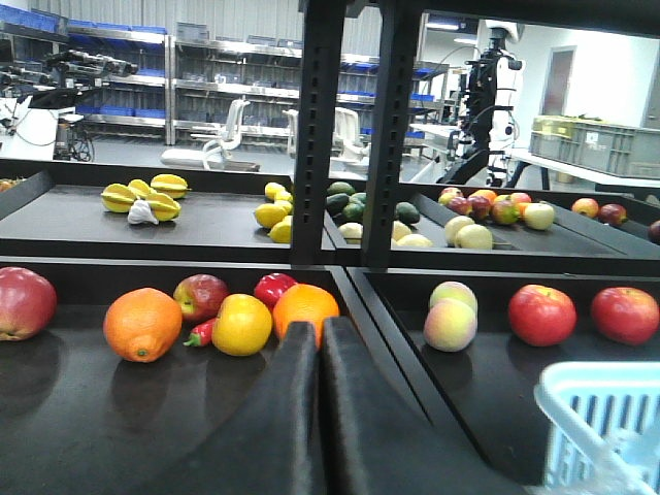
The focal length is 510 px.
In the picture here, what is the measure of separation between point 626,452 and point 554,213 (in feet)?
4.28

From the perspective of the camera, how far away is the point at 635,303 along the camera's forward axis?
819 mm

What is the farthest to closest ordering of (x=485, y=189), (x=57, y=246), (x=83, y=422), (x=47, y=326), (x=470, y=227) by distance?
1. (x=485, y=189)
2. (x=470, y=227)
3. (x=57, y=246)
4. (x=47, y=326)
5. (x=83, y=422)

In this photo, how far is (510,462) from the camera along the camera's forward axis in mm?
544

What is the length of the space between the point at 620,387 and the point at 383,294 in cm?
45.0

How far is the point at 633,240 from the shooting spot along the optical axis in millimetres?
1343

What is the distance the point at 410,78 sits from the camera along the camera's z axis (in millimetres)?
804

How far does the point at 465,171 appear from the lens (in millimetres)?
2646

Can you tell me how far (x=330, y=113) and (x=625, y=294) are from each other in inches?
22.05

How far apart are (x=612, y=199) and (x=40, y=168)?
1.87 m

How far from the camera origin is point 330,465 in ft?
0.34

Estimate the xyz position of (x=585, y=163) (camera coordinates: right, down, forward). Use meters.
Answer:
(1.290, -0.301, 2.499)

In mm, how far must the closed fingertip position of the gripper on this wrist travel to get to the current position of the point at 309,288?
612

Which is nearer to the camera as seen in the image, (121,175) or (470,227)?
(470,227)

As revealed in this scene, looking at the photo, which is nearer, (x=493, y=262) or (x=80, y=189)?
(x=493, y=262)

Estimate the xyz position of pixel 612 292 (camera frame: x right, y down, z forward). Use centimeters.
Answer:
(48.2, 11.0, 84.8)

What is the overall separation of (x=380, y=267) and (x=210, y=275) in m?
0.29

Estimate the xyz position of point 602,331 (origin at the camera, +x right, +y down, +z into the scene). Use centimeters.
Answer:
(46.7, 17.5, 85.0)

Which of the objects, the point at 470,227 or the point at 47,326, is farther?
the point at 470,227

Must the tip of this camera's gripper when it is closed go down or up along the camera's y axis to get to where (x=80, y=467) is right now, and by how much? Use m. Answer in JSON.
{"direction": "down", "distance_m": 0.196}

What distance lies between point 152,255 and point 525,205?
1.14 metres

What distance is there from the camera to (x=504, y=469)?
1.746ft

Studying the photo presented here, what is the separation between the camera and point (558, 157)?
2689 millimetres

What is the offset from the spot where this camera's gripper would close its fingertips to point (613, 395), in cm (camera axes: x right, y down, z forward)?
(25.3, 11.6, 32.4)

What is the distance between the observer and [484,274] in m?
0.90

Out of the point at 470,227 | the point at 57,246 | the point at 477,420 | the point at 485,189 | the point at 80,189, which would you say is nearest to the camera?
the point at 477,420

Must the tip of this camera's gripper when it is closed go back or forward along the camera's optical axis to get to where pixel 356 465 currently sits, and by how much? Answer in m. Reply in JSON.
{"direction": "back", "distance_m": 0.055}
